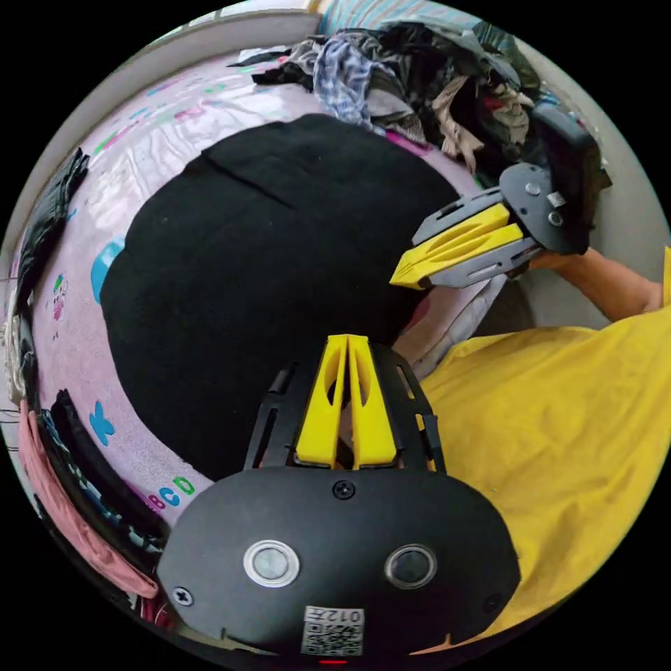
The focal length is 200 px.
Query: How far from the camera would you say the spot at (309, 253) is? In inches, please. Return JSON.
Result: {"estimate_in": 8.3}
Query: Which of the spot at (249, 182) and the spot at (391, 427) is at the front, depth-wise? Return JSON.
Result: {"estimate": "spot at (391, 427)"}
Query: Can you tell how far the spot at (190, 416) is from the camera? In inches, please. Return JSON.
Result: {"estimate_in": 7.1}
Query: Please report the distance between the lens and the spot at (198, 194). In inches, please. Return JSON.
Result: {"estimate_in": 7.6}
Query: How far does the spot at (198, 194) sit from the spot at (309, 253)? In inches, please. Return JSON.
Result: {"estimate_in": 8.3}
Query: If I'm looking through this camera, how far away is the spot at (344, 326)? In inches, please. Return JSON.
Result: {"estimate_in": 8.8}
